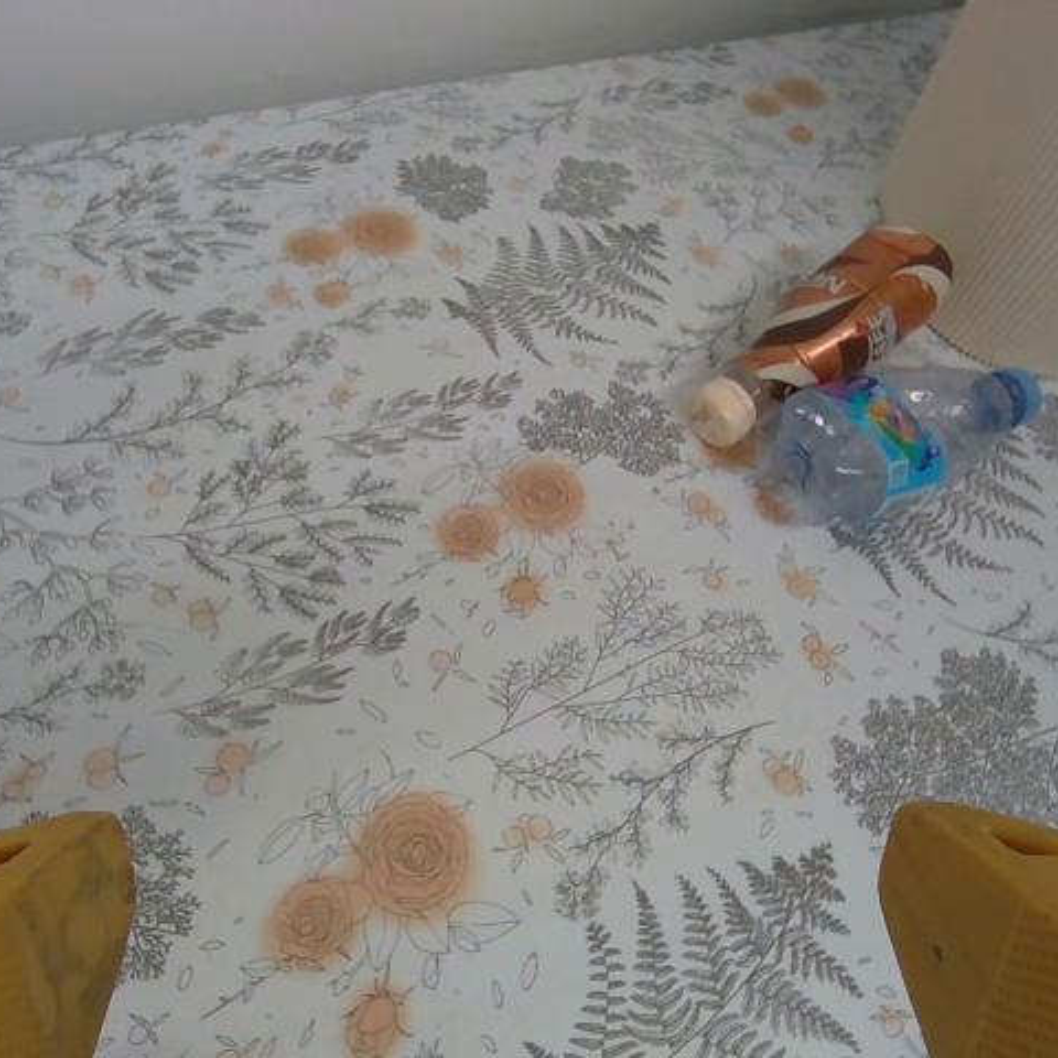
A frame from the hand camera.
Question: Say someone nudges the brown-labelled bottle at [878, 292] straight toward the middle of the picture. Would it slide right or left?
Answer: left

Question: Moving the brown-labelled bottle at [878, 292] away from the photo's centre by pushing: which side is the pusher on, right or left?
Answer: left

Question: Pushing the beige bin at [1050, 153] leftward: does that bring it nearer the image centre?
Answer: yes

